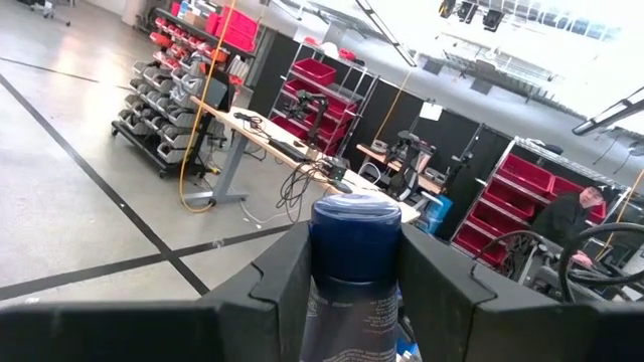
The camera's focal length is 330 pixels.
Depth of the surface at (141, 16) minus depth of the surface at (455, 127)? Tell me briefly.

216cm more distance.

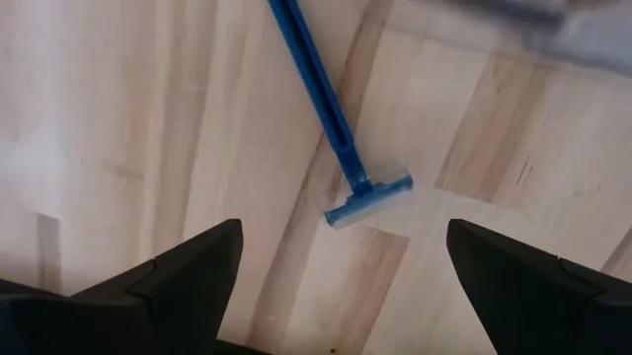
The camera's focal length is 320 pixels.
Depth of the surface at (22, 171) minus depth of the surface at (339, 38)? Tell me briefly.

3cm more distance.

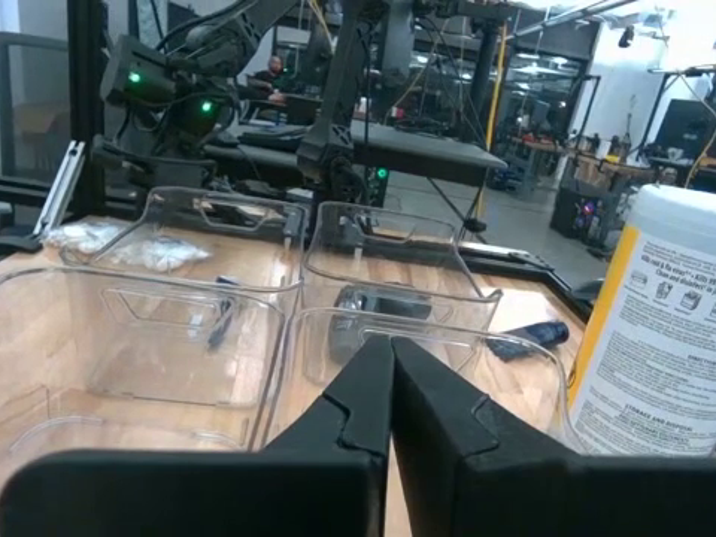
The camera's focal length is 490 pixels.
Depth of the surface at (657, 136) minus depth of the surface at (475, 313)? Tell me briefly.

431cm more distance.

